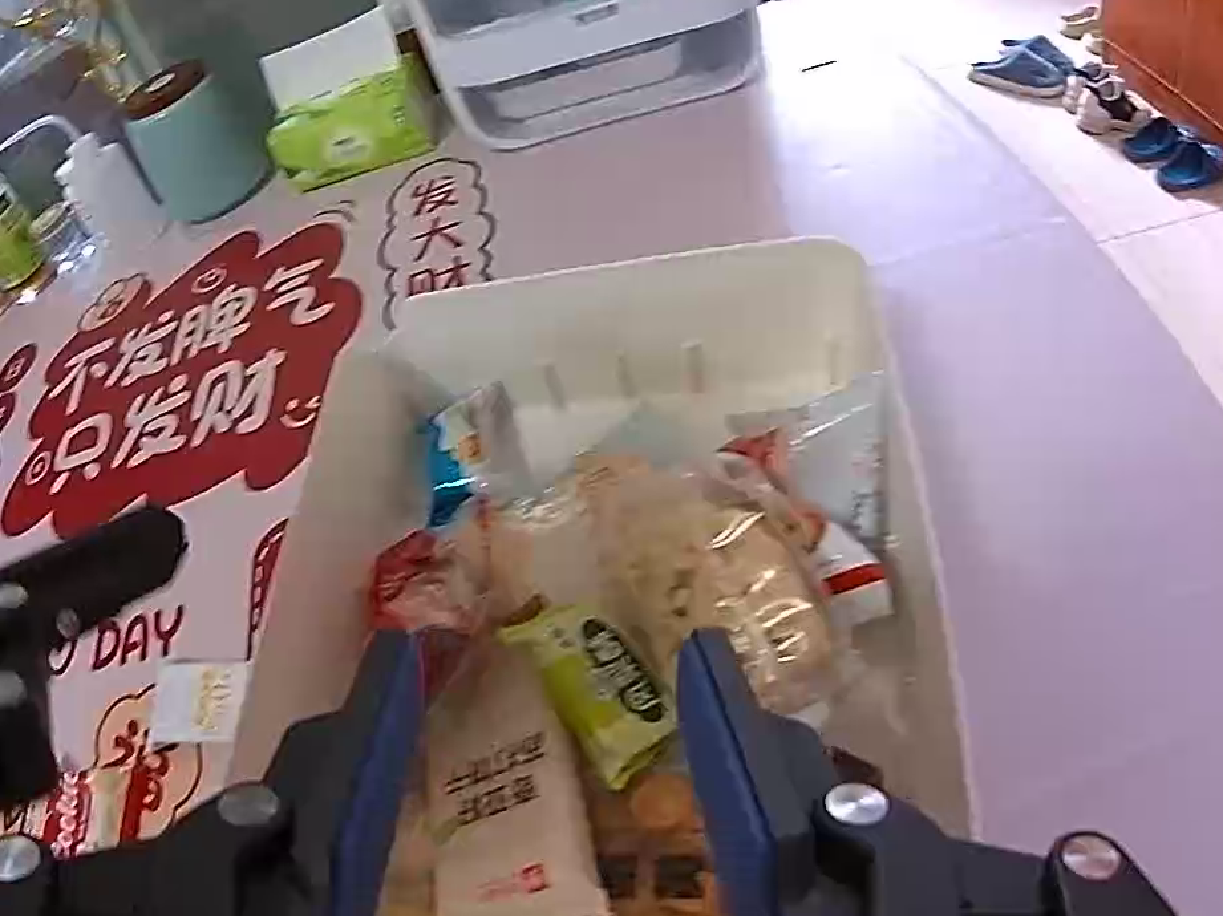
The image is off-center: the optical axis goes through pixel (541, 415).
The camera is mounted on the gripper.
Give the white pouch's coordinates in the camera frame, in inches, with axes x forward, y right, z up.
Answer:
9.9, -0.5, -4.9
Give the position of the green packet in the camera frame (x forward, y right, z up), in inches.
Answer:
10.7, 0.8, -3.4
